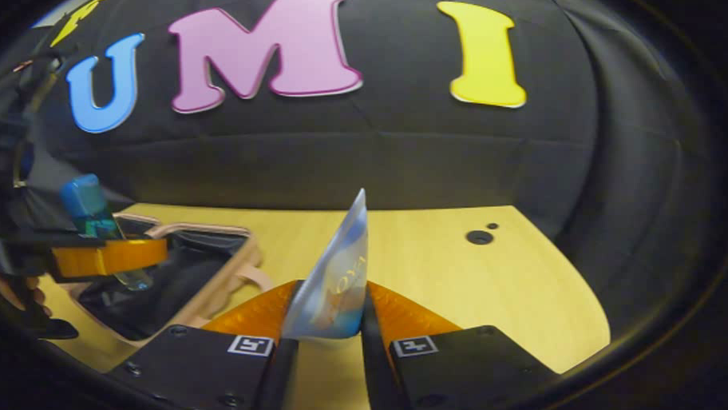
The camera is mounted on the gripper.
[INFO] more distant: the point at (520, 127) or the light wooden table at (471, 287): the point at (520, 127)
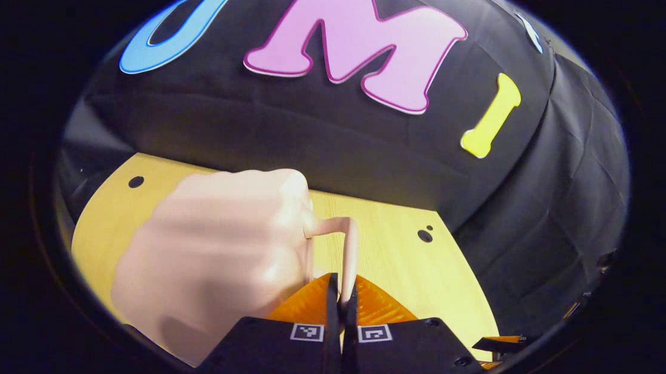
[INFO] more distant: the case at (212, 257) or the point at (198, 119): the point at (198, 119)
